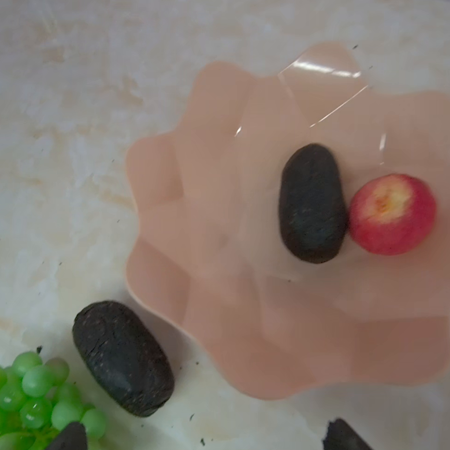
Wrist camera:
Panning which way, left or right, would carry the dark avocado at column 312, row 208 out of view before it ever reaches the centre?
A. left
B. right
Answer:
A
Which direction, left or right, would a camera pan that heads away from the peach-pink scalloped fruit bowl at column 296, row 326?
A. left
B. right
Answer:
A
